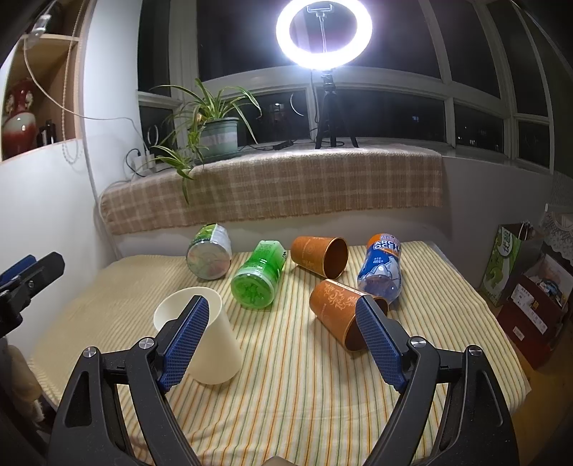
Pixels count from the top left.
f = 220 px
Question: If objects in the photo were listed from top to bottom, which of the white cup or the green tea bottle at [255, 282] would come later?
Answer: the white cup

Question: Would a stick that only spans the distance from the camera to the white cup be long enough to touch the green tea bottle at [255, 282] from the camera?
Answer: no

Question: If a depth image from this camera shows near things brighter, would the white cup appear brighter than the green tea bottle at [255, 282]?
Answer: yes

